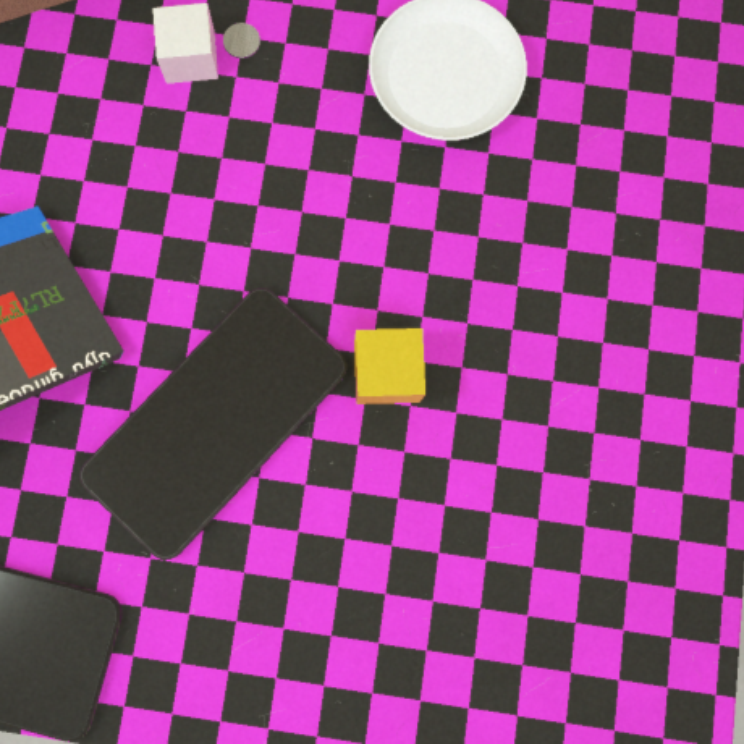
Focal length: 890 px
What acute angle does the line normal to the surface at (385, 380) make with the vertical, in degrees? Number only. 0
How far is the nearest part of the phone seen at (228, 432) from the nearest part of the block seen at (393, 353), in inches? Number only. 0.2
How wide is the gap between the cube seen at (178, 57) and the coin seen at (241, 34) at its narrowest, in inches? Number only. 0.2
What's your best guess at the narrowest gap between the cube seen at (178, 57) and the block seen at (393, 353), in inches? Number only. 7.1
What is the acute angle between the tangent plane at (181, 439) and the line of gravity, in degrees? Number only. 90
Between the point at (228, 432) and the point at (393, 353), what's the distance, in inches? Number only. 4.0
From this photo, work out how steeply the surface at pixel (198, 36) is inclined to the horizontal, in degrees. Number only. 0
